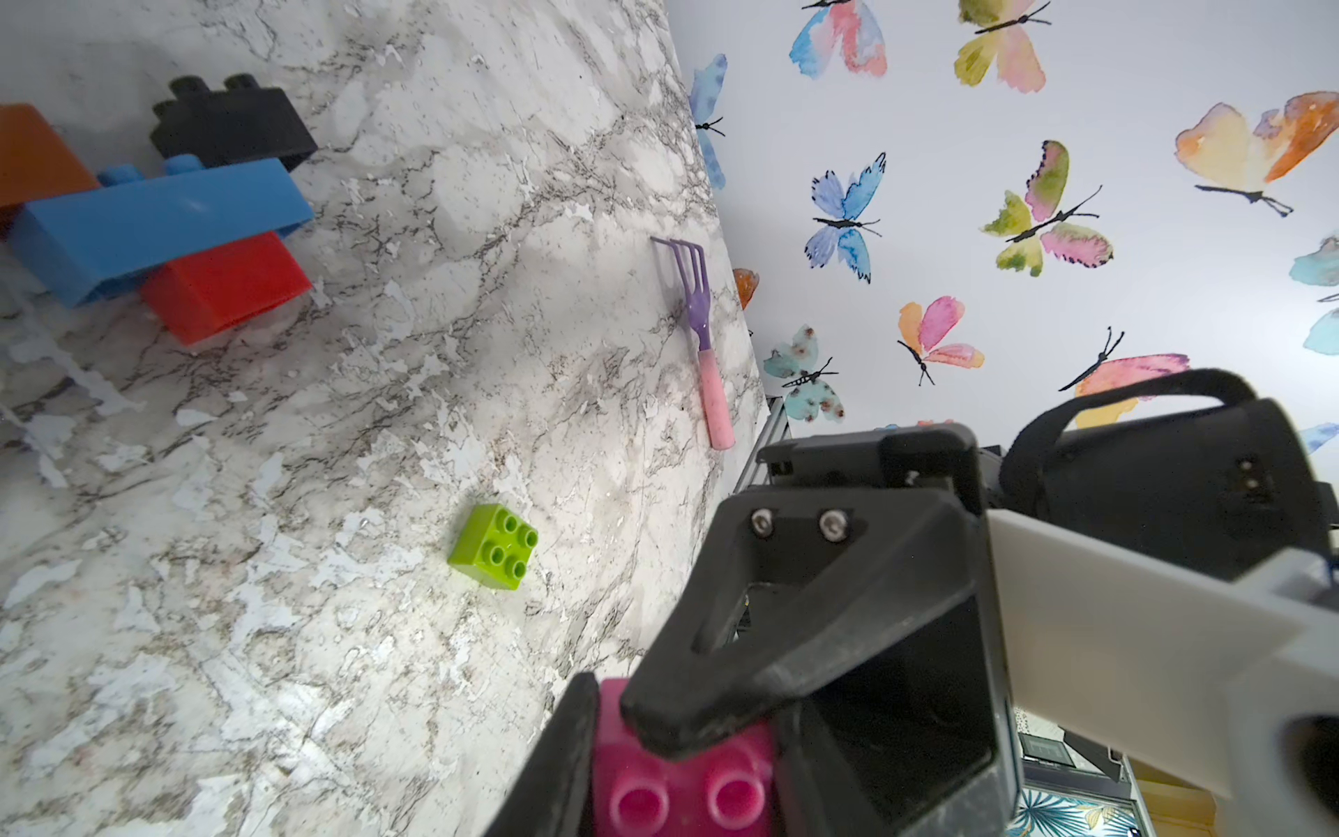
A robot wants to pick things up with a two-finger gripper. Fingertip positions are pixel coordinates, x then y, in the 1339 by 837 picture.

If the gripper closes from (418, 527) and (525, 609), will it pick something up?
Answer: Yes

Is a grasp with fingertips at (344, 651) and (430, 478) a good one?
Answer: No

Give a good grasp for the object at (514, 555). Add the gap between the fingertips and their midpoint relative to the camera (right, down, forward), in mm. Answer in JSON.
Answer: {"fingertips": [[446, 616], [525, 495]], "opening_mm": 72, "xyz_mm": [-99, 61, 250]}

